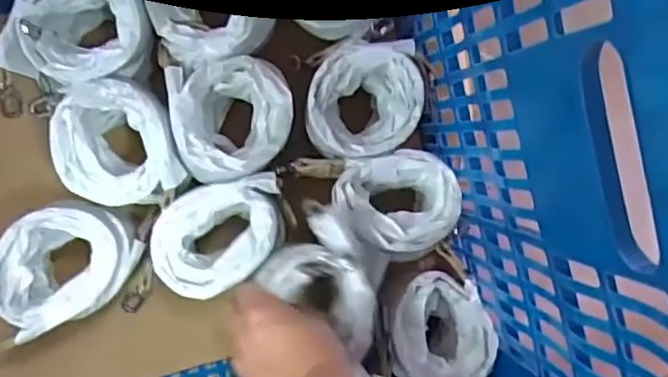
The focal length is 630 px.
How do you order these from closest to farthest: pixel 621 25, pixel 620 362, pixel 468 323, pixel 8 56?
pixel 621 25, pixel 620 362, pixel 8 56, pixel 468 323

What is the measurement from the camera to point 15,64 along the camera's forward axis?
1.646 ft

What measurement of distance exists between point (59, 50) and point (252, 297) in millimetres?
245

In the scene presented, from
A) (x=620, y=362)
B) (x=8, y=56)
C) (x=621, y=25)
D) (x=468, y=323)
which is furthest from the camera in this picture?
(x=468, y=323)

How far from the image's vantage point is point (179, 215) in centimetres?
51.4

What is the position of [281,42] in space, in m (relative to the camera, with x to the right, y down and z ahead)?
(-0.049, -0.137, 0.597)

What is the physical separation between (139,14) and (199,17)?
0.172ft

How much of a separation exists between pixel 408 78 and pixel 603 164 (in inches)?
9.03

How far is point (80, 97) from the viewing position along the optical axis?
48.9 cm

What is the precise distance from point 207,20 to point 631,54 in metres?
0.37

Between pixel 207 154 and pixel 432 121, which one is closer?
pixel 207 154

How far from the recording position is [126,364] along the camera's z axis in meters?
0.68

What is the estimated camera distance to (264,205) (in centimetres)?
51.1

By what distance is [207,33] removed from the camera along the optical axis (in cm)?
50.3

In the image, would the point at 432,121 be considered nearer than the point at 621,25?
No

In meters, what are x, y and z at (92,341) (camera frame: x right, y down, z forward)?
(-0.249, 0.158, 0.651)

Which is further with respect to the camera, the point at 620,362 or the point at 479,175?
the point at 479,175

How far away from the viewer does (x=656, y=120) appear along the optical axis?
10.48 inches

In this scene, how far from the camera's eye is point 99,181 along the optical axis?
1.661 ft

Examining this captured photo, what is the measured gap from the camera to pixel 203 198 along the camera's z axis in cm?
51.8

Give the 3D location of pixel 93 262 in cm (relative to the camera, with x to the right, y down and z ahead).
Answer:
(-19.5, 6.0, 51.3)

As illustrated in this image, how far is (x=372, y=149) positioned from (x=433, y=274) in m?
0.13

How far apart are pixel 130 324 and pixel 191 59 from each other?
31.6 cm
